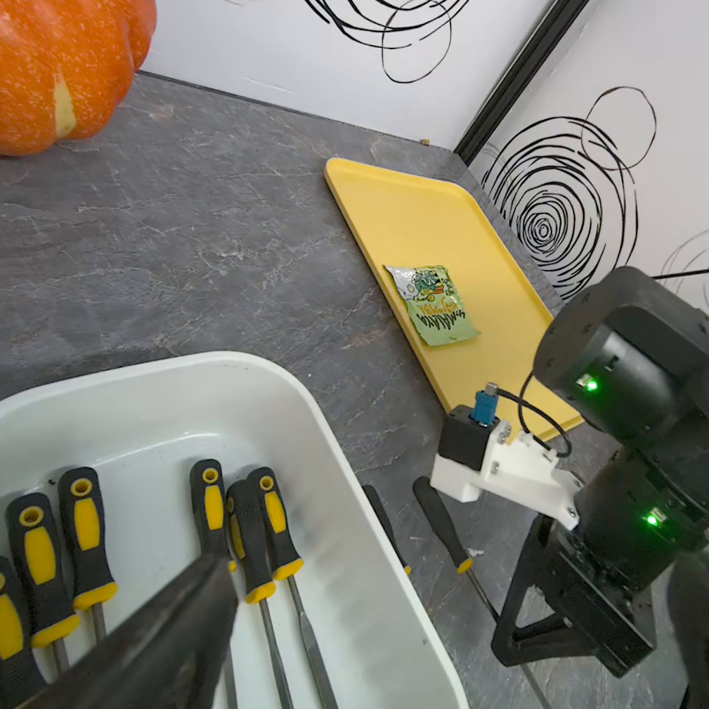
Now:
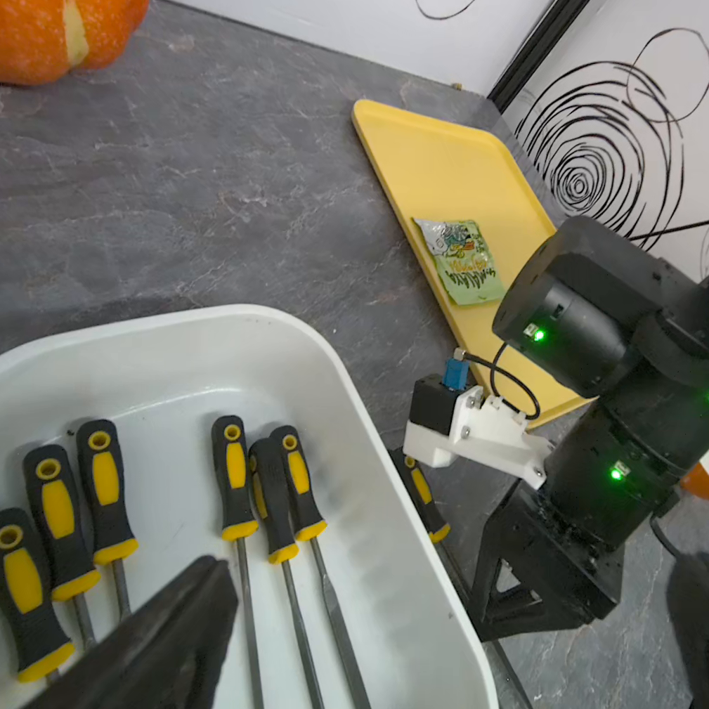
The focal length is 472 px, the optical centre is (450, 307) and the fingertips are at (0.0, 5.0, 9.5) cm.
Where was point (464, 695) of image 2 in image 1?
out of view
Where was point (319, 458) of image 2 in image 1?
[295, 498]
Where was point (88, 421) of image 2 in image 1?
[70, 470]
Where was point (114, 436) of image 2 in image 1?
[95, 483]
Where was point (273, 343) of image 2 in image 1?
[251, 388]
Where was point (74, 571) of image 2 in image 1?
[53, 616]
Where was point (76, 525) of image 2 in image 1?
[57, 571]
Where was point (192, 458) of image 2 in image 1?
[170, 502]
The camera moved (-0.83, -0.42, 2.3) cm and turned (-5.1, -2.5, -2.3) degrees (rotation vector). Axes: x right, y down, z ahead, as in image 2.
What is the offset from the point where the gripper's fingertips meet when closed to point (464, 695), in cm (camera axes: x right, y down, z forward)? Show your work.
Match in image 1: out of view, so can't triangulate
Depth by eye ~ 22.7 cm
Right of the camera ~ 0.7 cm
Down from the camera ~ 17.5 cm
From the fingertips = (right, down, depth) - fingertips = (0.7, 17.5, 22.7) - (0.0, 5.0, 9.5) = (0.7, 12.5, 13.2) cm
Would closing now pinch that exact spot? no
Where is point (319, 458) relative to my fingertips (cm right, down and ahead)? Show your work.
Match in image 1: (295, 498)
Lens distortion: small, but non-square pixels can throw off triangulation
Depth by eye ~ 28.1 cm
Right of the camera ~ -7.8 cm
Down from the camera ~ 8.4 cm
From the fingertips = (right, down, depth) - fingertips = (-7.8, 8.4, 28.1) - (0.0, 5.0, 9.5) = (-7.8, 3.4, 18.6) cm
Would closing now pinch that exact spot? no
